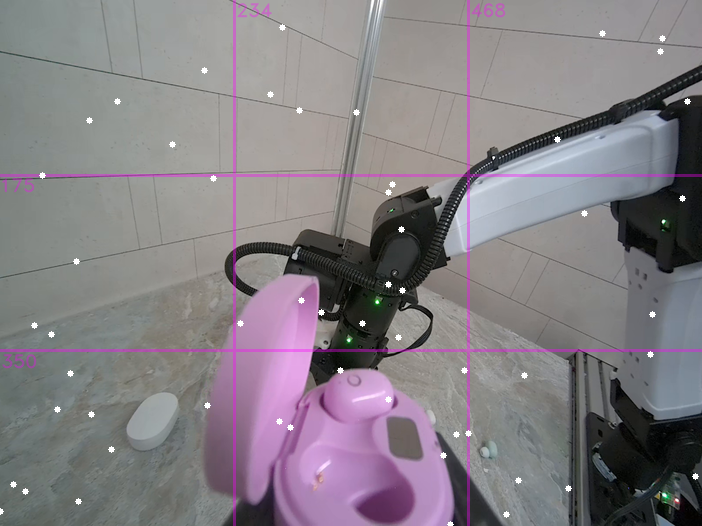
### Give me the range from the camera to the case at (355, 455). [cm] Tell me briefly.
Estimated at 6.7 cm.

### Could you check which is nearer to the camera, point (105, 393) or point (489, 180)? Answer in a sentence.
Point (489, 180) is the nearer one.

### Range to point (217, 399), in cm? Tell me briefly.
Roughly 6.2 cm.

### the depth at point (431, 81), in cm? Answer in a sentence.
The depth is 71.5 cm.

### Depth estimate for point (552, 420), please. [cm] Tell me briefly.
Estimated at 47.1 cm.

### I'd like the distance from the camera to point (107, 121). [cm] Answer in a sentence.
The camera is 45.4 cm from point (107, 121).

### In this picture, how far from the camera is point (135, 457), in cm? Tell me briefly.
About 30.9 cm.

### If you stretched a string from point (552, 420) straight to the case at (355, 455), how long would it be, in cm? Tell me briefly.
56.5 cm or so.

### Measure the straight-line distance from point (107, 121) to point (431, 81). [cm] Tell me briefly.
Looks like 64.4 cm.

